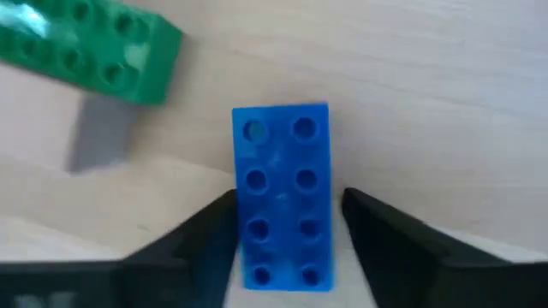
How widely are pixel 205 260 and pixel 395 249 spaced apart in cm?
5.0

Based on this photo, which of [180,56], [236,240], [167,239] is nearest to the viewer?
[167,239]

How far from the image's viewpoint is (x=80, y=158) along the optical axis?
0.317ft

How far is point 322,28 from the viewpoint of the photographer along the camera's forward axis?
10.4 centimetres

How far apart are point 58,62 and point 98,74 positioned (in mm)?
15

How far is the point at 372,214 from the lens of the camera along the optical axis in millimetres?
86

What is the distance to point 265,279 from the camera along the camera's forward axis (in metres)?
0.096

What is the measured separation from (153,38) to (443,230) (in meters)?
0.130

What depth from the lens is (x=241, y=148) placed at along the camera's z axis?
93mm

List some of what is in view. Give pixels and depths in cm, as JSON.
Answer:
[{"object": "blue studded plastic brick", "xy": [281, 193], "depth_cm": 9.3}]

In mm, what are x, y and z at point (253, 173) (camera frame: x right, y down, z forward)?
(-6, 7, 95)

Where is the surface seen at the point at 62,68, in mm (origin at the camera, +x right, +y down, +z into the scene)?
(-75, -30, 97)

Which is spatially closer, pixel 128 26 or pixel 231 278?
pixel 128 26

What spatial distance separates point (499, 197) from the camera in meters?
0.101

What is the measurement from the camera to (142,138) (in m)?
0.119

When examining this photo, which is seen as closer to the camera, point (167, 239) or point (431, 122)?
point (167, 239)

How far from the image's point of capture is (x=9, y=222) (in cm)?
13.5

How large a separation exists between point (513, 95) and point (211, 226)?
111mm
